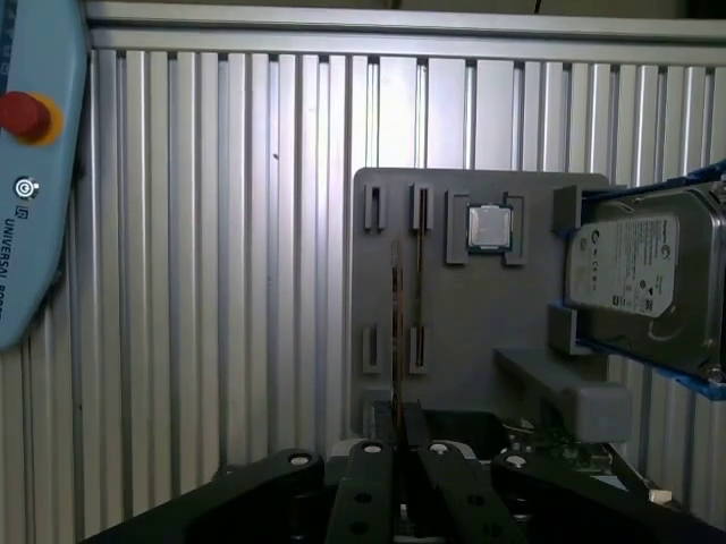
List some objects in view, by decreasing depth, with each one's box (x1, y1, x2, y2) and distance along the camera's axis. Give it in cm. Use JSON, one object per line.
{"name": "square CPU chip", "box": [467, 204, 512, 253], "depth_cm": 34.5}
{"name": "green circuit board", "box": [504, 420, 613, 476], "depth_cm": 31.4}
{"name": "silver hard disk drive", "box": [565, 182, 726, 379], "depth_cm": 26.4}

